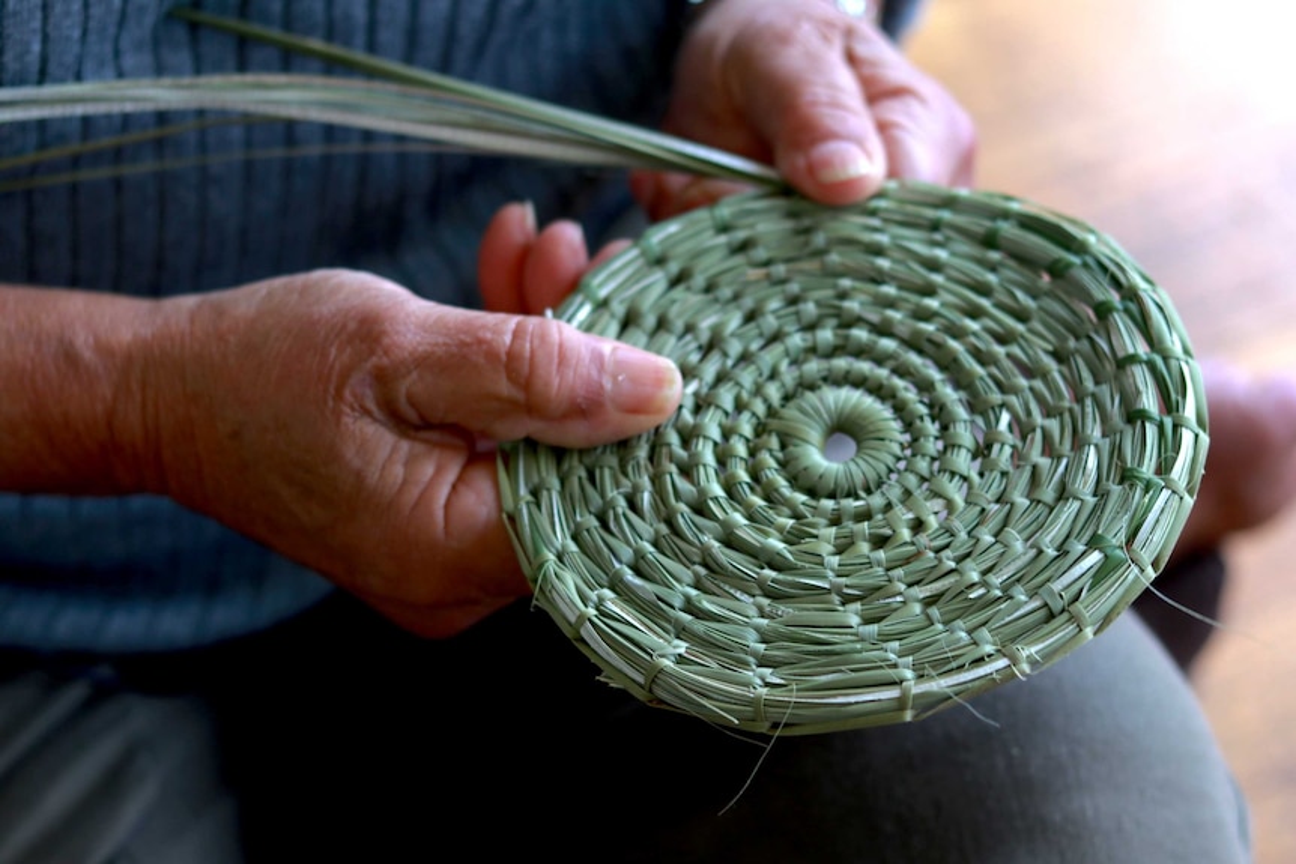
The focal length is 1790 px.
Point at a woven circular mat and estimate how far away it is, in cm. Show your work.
Position in the image: (866, 460)
Opposite edges: (523, 562), (1191, 358)
Span in pixels = √((1191 − 523)² + (562 − 358)²) = 698 px
True span ≈ 16.5 cm
Depth = focal length × true span / span in pixels = 1790 × 16.5 / 698 = 42.3 cm
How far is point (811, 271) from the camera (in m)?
0.464
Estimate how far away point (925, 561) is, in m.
0.403
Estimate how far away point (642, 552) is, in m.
0.414
